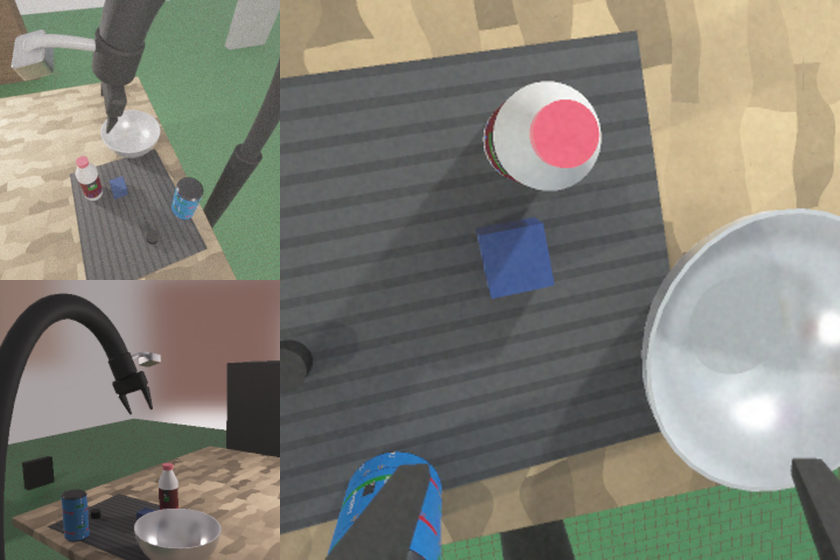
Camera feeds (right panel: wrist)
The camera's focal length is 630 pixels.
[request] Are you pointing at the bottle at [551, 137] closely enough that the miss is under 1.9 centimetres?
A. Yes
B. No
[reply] B. No
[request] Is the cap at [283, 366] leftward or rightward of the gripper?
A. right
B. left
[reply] B. left
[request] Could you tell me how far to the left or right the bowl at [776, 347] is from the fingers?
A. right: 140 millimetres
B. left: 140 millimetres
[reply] A. right: 140 millimetres
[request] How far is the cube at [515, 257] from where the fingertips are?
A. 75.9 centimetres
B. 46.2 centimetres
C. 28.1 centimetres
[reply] C. 28.1 centimetres
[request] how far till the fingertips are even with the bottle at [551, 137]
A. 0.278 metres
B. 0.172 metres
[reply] B. 0.172 metres
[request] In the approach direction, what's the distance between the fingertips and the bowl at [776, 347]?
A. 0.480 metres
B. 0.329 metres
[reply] B. 0.329 metres
